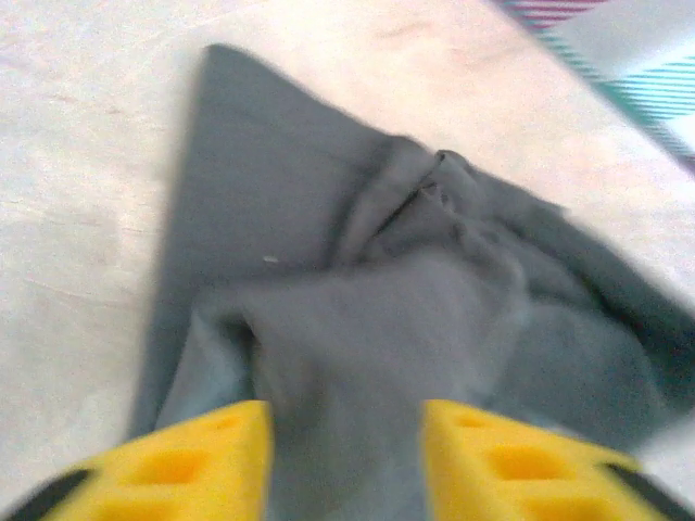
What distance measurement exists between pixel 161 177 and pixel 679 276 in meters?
0.479

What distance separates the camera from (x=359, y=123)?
0.685ft

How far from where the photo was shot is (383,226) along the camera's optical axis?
0.208 metres

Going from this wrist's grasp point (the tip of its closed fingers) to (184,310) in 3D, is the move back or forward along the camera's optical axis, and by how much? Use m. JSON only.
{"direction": "forward", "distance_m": 0.076}

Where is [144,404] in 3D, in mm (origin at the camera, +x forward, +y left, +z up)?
(162, 75, -55)

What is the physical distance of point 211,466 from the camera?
0.065m

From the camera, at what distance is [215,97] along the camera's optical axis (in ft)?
0.562

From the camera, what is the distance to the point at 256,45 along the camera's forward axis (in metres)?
0.180

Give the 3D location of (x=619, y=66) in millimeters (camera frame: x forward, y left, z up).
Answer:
(326, -215, 151)

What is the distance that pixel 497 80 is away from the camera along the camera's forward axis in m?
0.263

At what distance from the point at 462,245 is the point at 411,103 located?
0.267 feet

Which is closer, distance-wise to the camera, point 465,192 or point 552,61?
point 465,192

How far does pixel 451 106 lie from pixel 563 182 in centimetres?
11.9

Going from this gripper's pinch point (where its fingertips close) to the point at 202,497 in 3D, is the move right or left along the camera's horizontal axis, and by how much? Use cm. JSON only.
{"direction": "left", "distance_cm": 1.9}

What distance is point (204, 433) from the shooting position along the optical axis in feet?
0.245

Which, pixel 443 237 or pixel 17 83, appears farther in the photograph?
pixel 443 237

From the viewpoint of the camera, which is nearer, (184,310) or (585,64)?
(184,310)

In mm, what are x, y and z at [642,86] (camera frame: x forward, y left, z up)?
(343, -245, 143)

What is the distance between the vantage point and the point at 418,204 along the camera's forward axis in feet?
0.692

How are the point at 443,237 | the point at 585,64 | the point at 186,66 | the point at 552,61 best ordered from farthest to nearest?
the point at 585,64 → the point at 552,61 → the point at 443,237 → the point at 186,66

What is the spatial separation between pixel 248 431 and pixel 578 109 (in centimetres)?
33.7

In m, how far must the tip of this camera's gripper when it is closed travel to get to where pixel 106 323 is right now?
0.107

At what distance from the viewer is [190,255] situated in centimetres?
16.9

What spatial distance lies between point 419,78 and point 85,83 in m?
0.159

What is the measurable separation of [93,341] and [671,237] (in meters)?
0.481

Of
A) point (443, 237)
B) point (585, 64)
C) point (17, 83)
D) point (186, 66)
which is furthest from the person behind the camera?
point (585, 64)

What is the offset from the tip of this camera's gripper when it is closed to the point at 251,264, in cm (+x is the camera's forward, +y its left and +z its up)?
(9.0, 3.9, 3.4)
